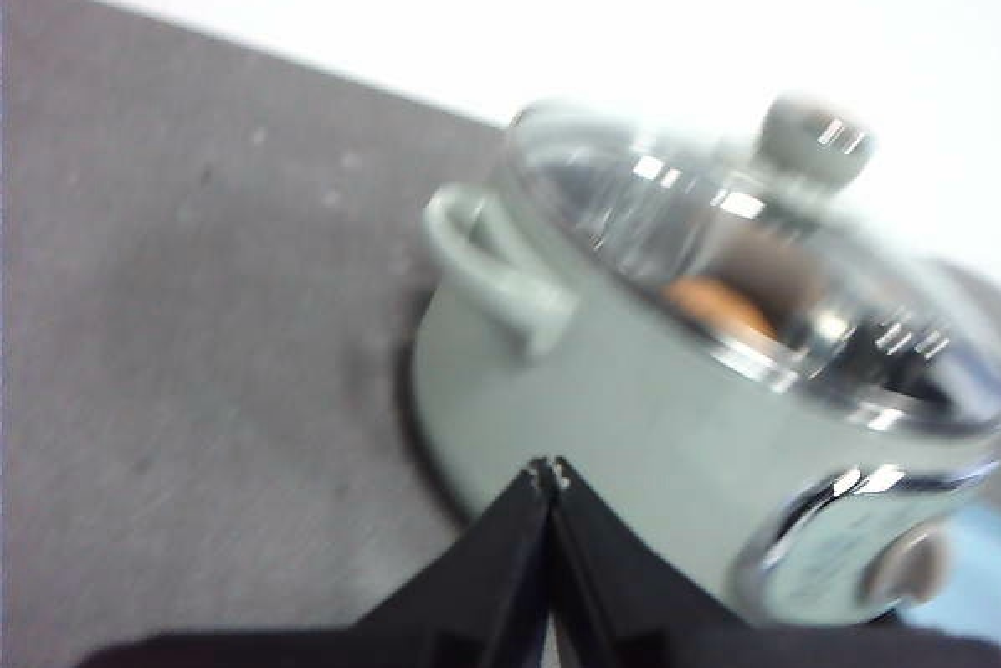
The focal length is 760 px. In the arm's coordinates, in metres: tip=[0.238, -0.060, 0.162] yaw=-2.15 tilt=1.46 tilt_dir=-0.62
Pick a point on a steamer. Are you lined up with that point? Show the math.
Steamer: at (672, 412)
Going straight down, the gripper lands: below the image
Offset right in the image ~ 0.056 m
Offset up in the image ~ 0.099 m
Image right, in the arm's axes = (cos(yaw), sin(yaw)) = (cos(-2.15), sin(-2.15)) = (-0.547, -0.837)
Image up, in the arm's axes = (-sin(yaw), cos(yaw)) = (0.837, -0.547)
Move = offset right * image right + offset up * image up = 0.056 * (-0.547, -0.837) + 0.099 * (0.837, -0.547) = (0.052, -0.101) m
New position = tip + move = (0.238, -0.060) + (0.052, -0.101) = (0.290, -0.161) m
Length of the move = sqrt(0.052**2 + (-0.101)**2) = 0.114 m
Lined up (within 0.02 m)? 0.114 >= 0.02, so no
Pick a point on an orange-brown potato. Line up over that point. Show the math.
Orange-brown potato: at (722, 300)
Going straight down, the gripper lands: below the image
Offset right in the image ~ 0.100 m
Offset up in the image ~ 0.216 m
Image right, in the arm's axes = (cos(yaw), sin(yaw)) = (cos(-2.15), sin(-2.15)) = (-0.547, -0.837)
Image up, in the arm's axes = (-sin(yaw), cos(yaw)) = (0.837, -0.547)
Move = offset right * image right + offset up * image up = 0.100 * (-0.547, -0.837) + 0.216 * (0.837, -0.547) = (0.126, -0.202) m
New position = tip + move = (0.238, -0.060) + (0.126, -0.202) = (0.364, -0.262) m
Length of the move = sqrt(0.126**2 + (-0.202)**2) = 0.238 m
Lined up before the move (within 0.02 m)? 0.238 >= 0.02, so no
